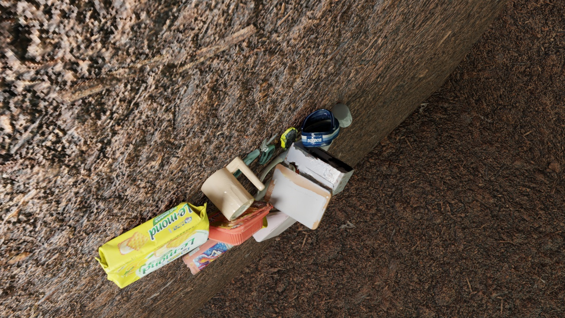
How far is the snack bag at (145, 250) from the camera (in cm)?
87.1
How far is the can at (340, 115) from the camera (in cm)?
136.1
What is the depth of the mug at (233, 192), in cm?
97.9
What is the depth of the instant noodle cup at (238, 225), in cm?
107.7
